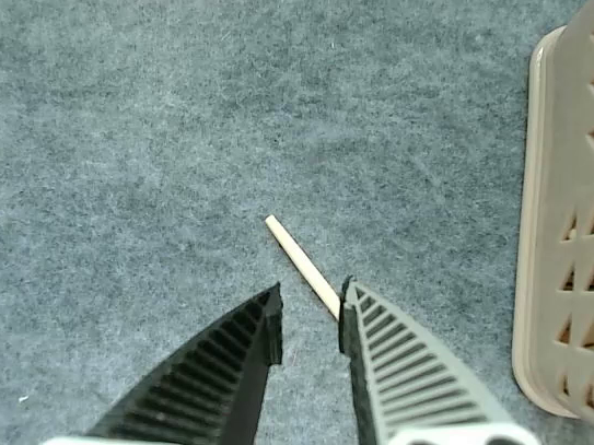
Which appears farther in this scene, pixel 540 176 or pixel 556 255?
pixel 540 176

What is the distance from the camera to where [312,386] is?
179 millimetres

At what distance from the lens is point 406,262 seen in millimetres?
182

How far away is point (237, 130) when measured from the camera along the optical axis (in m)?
0.196

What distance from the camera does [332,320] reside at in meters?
0.182

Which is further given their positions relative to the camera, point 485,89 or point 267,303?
point 485,89

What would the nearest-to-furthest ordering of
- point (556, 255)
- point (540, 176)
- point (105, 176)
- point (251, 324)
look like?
point (251, 324)
point (556, 255)
point (540, 176)
point (105, 176)

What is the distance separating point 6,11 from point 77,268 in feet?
0.379

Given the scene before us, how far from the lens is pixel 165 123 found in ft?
0.653

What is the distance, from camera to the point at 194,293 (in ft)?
0.618

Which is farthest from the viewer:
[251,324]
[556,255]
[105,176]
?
[105,176]

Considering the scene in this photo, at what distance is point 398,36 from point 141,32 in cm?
10.4

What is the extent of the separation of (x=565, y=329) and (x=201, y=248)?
126 millimetres

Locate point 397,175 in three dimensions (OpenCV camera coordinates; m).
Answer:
(0.038, -0.018, 0.187)

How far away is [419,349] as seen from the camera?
97 mm

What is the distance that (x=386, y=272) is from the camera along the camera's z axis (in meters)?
0.183

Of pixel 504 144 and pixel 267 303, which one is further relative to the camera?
pixel 504 144

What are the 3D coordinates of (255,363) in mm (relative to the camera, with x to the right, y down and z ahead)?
(-9, 31, 108)

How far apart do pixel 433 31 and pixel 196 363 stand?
158mm

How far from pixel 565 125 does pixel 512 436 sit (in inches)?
4.76

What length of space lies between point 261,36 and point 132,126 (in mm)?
63

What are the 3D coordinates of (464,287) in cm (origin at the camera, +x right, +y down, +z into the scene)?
(6.1, 2.4, 17.9)

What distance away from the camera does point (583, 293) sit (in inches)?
5.22
